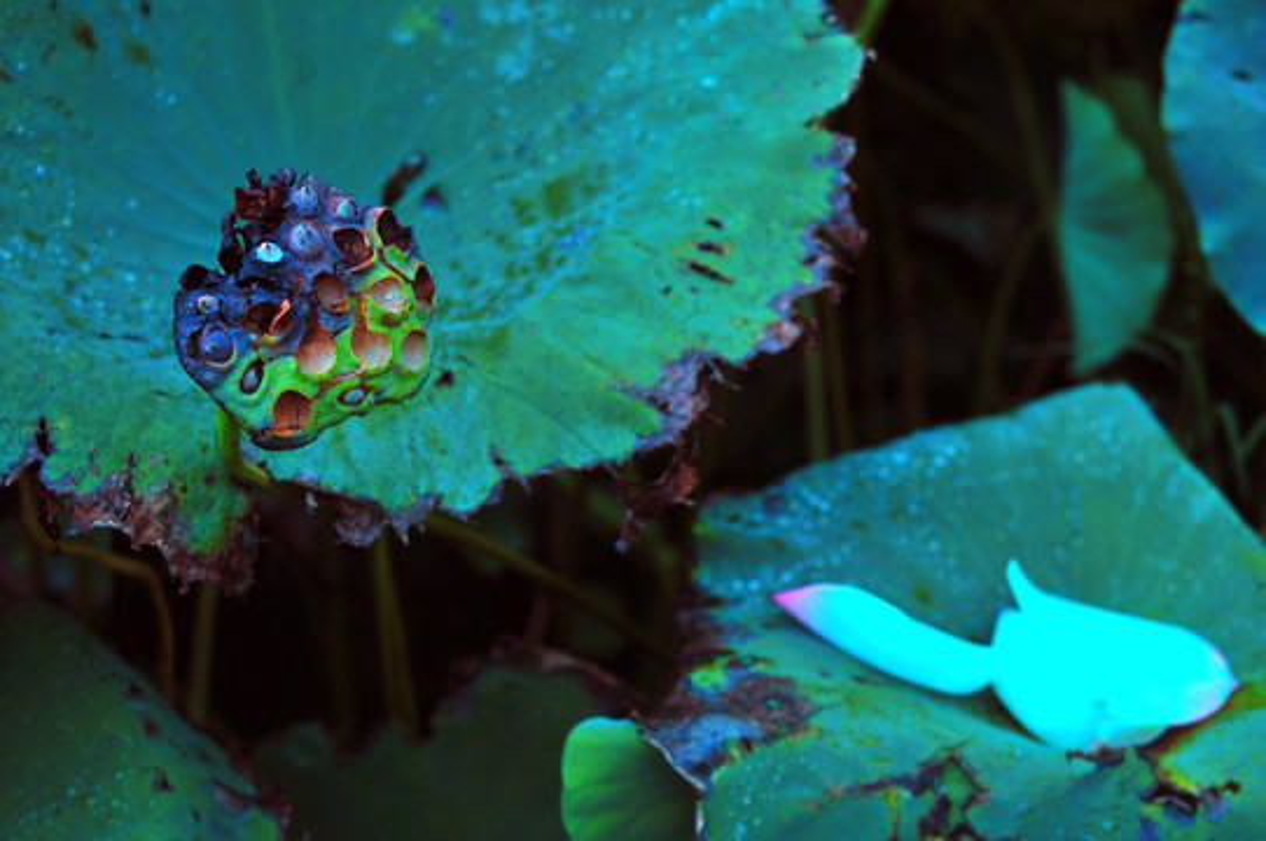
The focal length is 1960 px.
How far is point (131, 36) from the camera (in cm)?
84.7
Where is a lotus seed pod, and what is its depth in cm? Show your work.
Pixel: (304, 311)
Edge pixels: (241, 426), (363, 206)
Size in the image = sqrt((363 - 241)^2 + (426 - 206)^2) = 252 px
True size: about 8.5 cm
Distance = focal length * true size / size in the image = 1960 * 8.5 / 252 = 66.1 cm
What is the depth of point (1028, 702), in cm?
80.9
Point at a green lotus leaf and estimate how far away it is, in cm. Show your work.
Pixel: (1108, 232)
Edge pixels: (1098, 99), (1117, 351)
Size in the image = sqrt((1117 - 1098)^2 + (351 - 99)^2) = 253 px
True size: about 16.1 cm
Distance = focal length * true size / size in the image = 1960 * 16.1 / 253 = 124.7 cm
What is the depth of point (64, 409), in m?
0.729
